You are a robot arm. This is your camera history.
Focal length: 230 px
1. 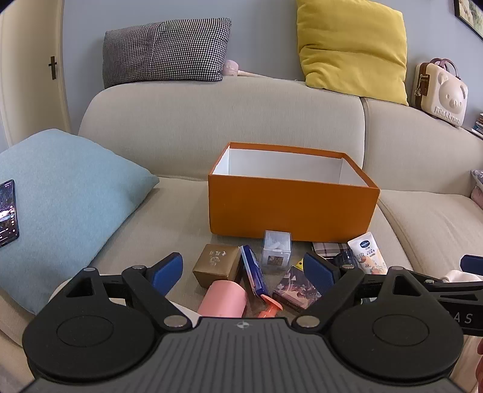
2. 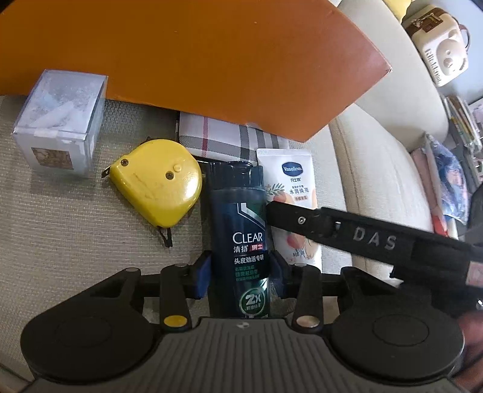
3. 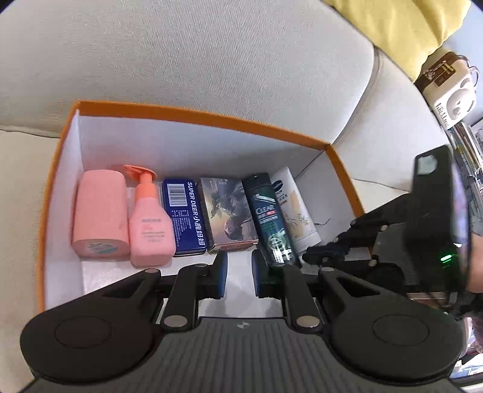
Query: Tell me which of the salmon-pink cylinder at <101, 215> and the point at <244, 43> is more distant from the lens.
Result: The point at <244, 43>.
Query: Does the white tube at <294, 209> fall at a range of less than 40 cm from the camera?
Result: Yes.
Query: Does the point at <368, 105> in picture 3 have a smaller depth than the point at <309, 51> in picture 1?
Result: Yes.
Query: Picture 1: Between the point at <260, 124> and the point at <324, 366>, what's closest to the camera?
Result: The point at <324, 366>.
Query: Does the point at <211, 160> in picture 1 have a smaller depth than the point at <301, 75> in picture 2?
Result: No.
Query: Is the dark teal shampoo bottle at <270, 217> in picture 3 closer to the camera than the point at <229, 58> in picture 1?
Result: Yes.
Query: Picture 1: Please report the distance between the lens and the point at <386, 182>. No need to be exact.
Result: About 64 cm.
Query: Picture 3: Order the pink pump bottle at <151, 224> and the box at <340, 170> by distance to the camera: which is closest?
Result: The pink pump bottle.
